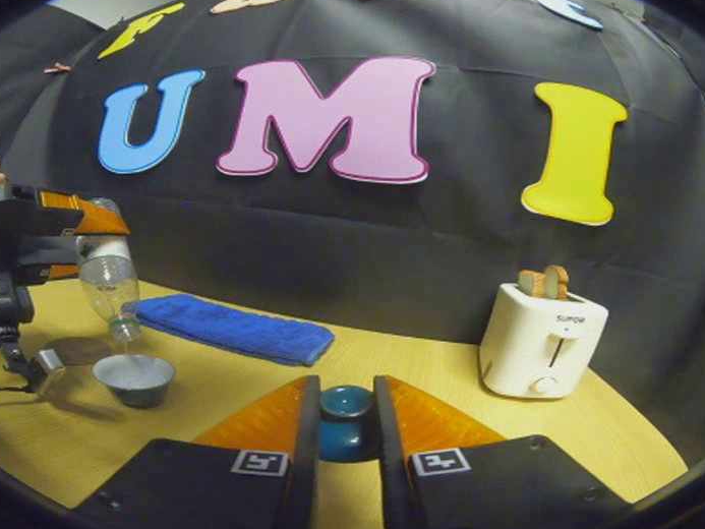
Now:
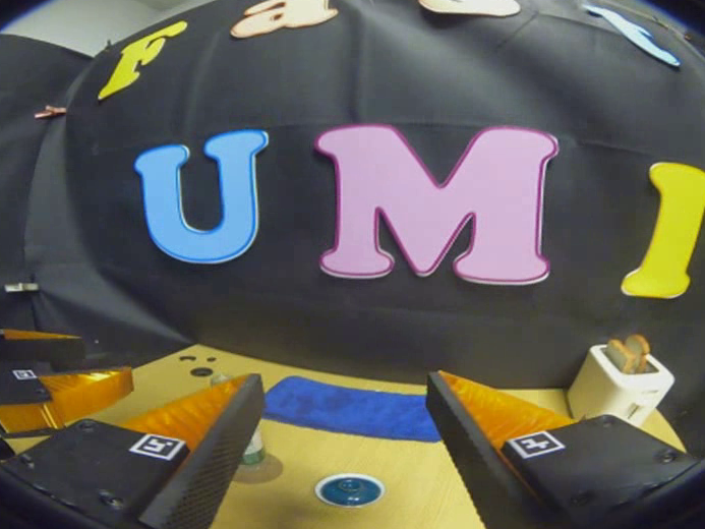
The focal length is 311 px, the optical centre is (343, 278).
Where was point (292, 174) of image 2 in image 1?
[215, 100]
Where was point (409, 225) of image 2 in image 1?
[293, 128]
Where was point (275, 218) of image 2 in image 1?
[192, 132]
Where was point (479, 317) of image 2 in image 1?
[356, 220]
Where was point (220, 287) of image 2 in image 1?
[138, 195]
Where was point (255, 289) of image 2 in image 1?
[163, 195]
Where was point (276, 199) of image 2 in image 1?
[196, 117]
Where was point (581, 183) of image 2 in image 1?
[471, 100]
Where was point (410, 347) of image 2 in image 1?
[286, 252]
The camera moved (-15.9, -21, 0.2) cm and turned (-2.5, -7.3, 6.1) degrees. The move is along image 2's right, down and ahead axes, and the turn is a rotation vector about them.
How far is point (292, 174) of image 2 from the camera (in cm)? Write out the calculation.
In image 1: (215, 100)
Lens distortion: too large to triangulate
Estimated depth ≈ 47.5 cm
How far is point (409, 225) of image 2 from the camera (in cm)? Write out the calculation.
In image 1: (293, 128)
Lens distortion: too large to triangulate
Estimated depth ≈ 45.5 cm
